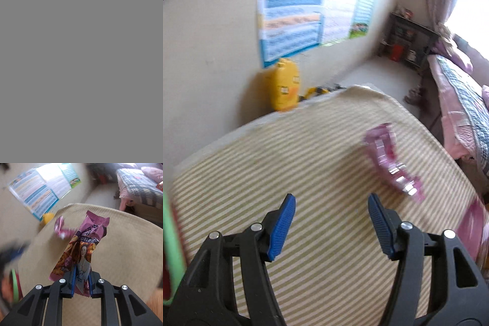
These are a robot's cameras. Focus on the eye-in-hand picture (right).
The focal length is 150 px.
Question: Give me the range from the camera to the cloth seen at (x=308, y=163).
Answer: 23.3 cm

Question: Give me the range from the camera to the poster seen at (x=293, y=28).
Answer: 43.6 cm

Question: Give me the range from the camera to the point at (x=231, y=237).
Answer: 6.9 cm

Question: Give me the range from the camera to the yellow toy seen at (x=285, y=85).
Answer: 52.6 cm

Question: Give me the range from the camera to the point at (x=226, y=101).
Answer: 41.2 cm

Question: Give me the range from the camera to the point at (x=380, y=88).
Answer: 121.2 cm

